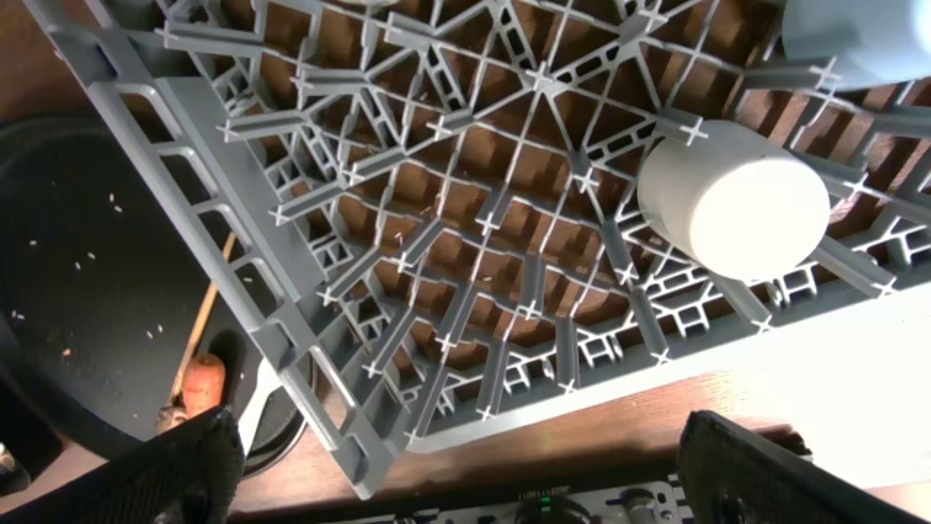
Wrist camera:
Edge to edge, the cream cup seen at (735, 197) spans 6.3 cm.
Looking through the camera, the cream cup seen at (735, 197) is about 20.4 cm away.
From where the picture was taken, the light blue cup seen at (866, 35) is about 19.6 cm away.
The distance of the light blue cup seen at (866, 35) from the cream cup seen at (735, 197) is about 8.4 cm.
